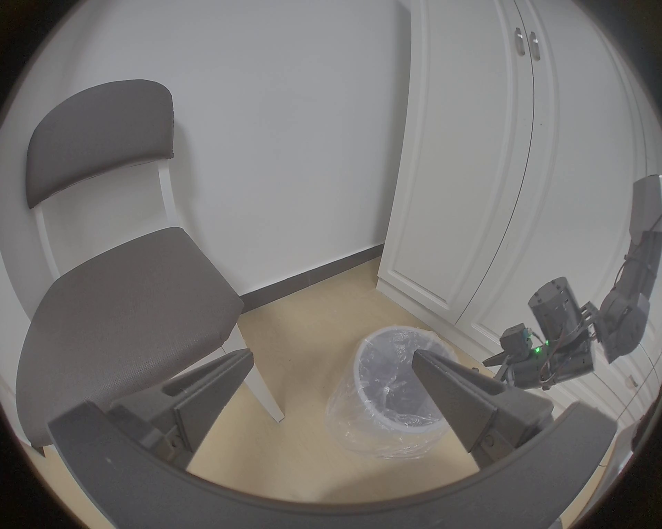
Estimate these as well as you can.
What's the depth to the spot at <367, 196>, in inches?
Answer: about 33.4 inches
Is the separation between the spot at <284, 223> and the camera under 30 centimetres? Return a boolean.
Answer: false
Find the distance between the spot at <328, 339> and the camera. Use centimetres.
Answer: about 62.1 centimetres
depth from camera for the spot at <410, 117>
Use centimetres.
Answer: about 46.3 centimetres
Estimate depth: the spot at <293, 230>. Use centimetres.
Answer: about 67.4 centimetres
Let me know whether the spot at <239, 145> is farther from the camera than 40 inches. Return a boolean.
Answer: false
